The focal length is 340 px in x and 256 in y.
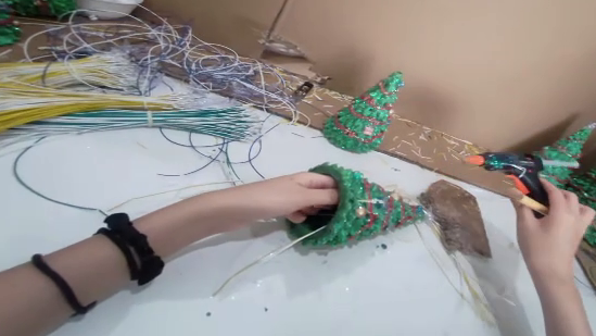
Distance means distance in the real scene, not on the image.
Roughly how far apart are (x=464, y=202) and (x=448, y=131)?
0.855 feet

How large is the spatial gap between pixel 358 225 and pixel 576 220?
9.27 inches

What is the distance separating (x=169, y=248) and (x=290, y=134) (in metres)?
0.28

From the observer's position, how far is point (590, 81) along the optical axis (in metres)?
0.51

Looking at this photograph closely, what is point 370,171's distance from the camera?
1.717ft

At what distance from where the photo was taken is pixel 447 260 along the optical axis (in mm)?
423

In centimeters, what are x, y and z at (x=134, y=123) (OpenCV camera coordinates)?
(-18.2, -7.2, 44.7)

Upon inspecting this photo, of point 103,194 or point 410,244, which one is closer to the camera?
point 103,194

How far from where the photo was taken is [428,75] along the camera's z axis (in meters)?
0.60

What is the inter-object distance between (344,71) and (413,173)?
0.30m

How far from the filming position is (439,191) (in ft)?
1.69

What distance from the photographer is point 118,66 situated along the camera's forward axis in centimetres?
48.0

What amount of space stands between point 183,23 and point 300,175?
440mm

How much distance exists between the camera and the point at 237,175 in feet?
1.42

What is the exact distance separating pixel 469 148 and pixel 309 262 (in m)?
0.48

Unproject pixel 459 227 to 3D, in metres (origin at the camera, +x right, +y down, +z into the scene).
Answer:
(0.217, 0.108, 0.462)

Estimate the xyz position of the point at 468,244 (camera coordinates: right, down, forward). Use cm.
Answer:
(21.8, 13.1, 44.4)

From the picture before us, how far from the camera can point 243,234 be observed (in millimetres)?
380

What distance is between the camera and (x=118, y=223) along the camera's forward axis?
0.28 meters
